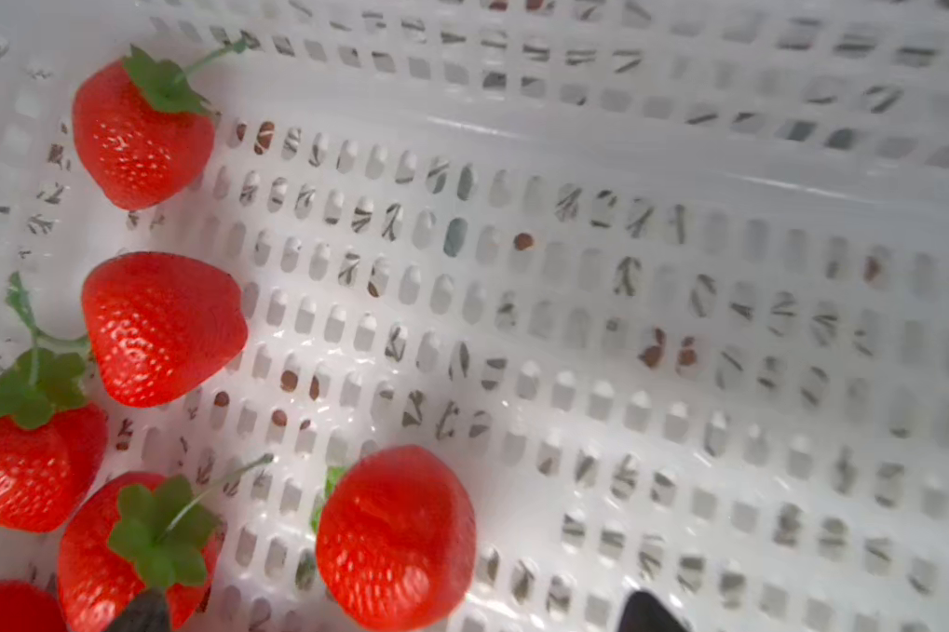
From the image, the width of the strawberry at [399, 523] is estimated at 4 cm.
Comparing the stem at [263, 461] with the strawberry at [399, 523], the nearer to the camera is the strawberry.
